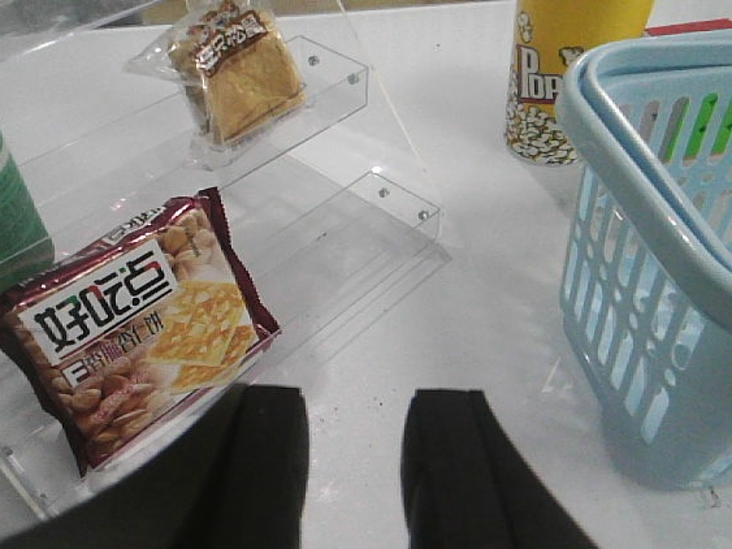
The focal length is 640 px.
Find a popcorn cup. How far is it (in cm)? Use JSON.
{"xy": [554, 29], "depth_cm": 50.9}
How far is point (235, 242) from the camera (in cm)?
54.2
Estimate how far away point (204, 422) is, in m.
0.101
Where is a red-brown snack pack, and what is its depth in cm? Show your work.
Position in the image: (152, 318)
Opposite edges: (34, 387), (245, 268)
Size in pixels = sqrt((245 - 34)**2 + (387 - 268)**2) = 242 px
Real size ~ 13.9 cm
Distance = focal length * real size / size in pixels = 640 * 13.9 / 242 = 36.8 cm
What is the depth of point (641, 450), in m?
0.383
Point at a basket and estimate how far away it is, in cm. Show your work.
Position in the image: (666, 117)
Opposite edges: (665, 37), (665, 485)
Size in pixels = 485 - 37 = 448 px
Real size ~ 26.2 cm
Distance = focal length * real size / size in pixels = 640 * 26.2 / 448 = 37.4 cm
